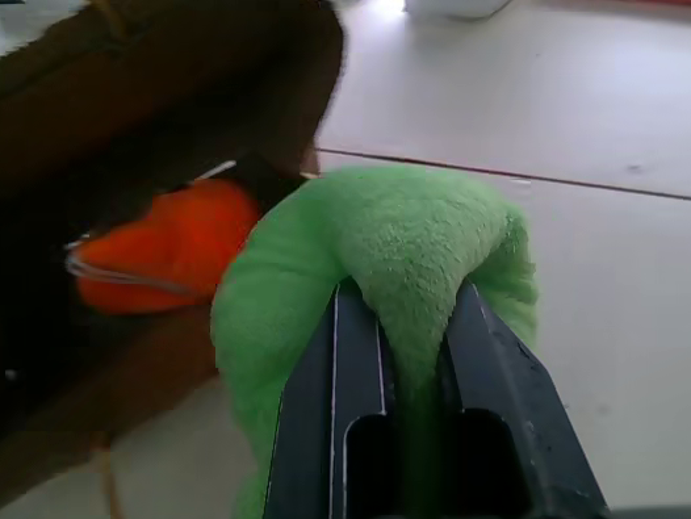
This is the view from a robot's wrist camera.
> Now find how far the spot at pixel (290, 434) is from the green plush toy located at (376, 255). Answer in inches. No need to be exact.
1
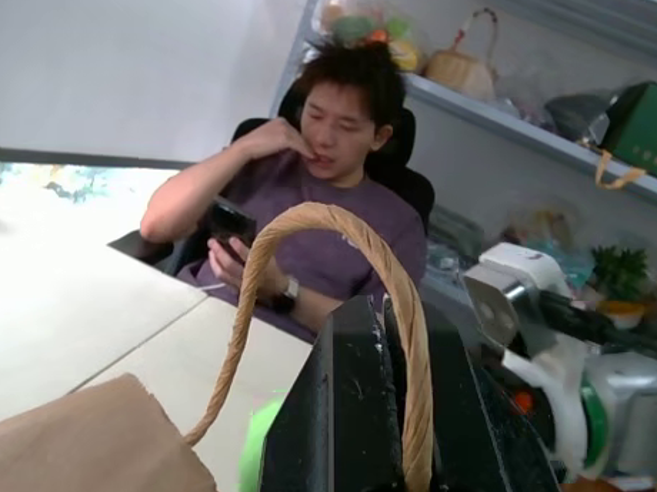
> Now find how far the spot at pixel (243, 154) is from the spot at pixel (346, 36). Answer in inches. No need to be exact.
24
